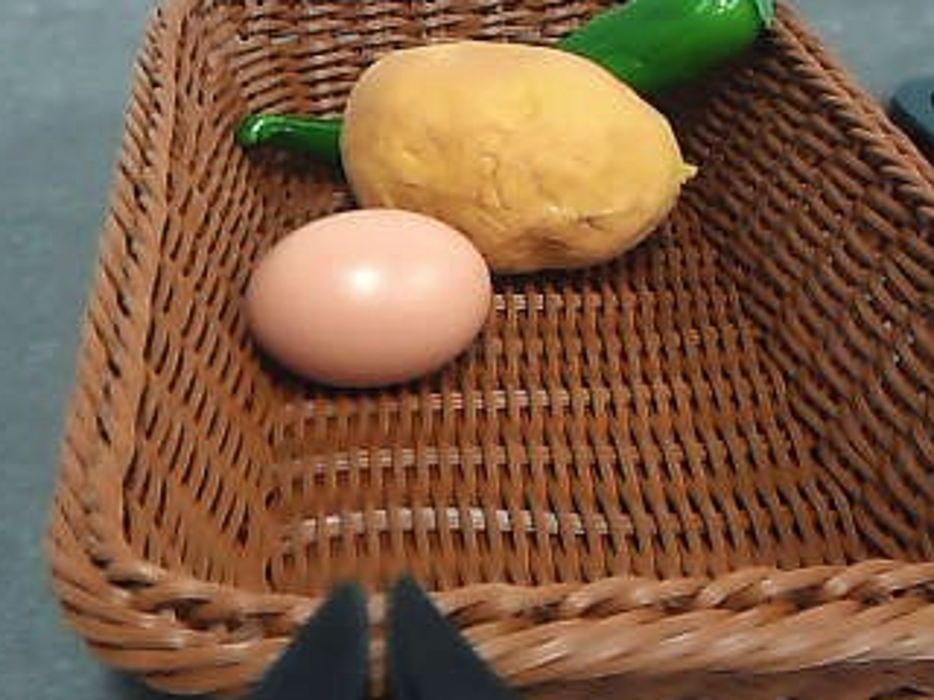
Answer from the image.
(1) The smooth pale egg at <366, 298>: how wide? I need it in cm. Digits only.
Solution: 6.0
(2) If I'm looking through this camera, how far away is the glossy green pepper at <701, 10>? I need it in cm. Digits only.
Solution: 38.9
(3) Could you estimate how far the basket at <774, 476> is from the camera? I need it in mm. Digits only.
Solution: 304
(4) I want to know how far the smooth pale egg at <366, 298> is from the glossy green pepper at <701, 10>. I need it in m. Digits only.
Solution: 0.151
